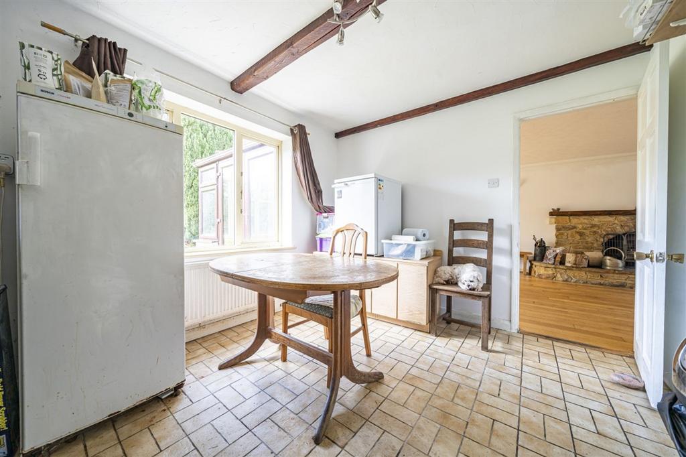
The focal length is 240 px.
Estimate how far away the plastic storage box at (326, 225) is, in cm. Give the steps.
Edges: (325, 213), (325, 233)
Physical size across the line of sight: about 27.9 cm
Apparent size = 233 - 213 = 20 px
Distance = focal length * physical size / apparent size = 240 * 27.9 / 20 = 334.8 cm
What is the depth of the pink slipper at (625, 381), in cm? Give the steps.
Edges: (610, 377), (644, 385)
Physical size across the line of sight: about 23.7 cm
Apparent size = sqrt((644 - 610)^2 + (385 - 377)^2) = 35 px
Distance = focal length * physical size / apparent size = 240 * 23.7 / 35 = 162.5 cm
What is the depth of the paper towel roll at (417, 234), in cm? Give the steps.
Edges: (401, 233), (428, 235)
Physical size across the line of sight: about 30.8 cm
Apparent size = sqrt((428 - 401)^2 + (235 - 233)^2) = 27 px
Distance = focal length * physical size / apparent size = 240 * 30.8 / 27 = 273.8 cm
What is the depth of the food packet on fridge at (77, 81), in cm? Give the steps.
Edges: (64, 60), (90, 97)
Physical size across the line of sight: about 24.8 cm
Apparent size = sqrt((90 - 64)^2 + (97 - 60)^2) = 45 px
Distance = focal length * physical size / apparent size = 240 * 24.8 / 45 = 132.3 cm
